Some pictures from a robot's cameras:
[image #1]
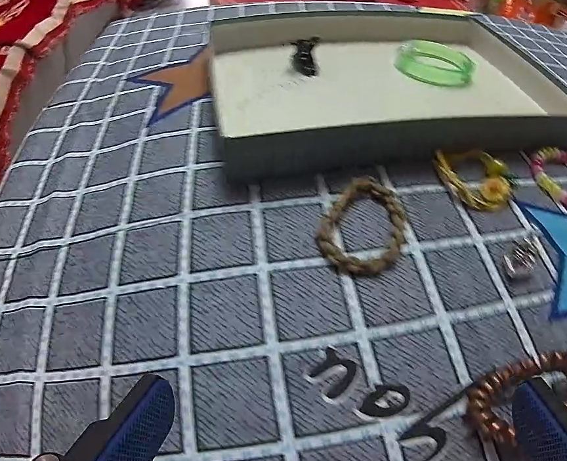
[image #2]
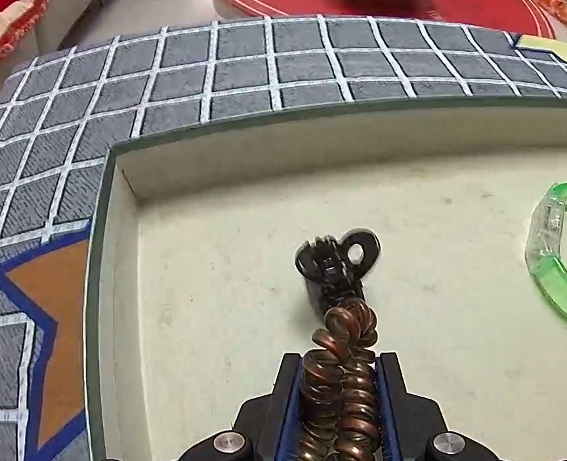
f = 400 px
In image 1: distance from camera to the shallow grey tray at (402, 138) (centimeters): 23.2
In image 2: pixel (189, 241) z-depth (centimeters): 16.3
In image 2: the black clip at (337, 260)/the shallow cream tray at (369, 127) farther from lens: shallow cream tray
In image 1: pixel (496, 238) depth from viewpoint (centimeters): 20.5
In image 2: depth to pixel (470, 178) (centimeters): 17.5
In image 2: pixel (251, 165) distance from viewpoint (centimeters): 17.0
